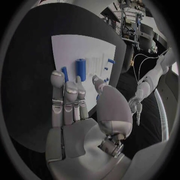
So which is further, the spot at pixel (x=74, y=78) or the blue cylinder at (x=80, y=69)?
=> spot at pixel (x=74, y=78)
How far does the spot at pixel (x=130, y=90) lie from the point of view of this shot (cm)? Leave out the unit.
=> 131.7
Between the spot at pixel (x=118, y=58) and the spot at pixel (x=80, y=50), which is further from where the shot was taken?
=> spot at pixel (x=118, y=58)
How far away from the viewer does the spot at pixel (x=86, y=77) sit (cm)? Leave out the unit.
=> 21.9
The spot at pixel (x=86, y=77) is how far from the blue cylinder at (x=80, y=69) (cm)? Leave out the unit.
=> 7.1
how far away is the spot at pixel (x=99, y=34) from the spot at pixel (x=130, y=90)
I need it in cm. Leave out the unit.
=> 180.0
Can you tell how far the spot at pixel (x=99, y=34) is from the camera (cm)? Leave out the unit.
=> 16.6
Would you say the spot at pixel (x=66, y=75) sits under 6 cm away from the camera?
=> No.
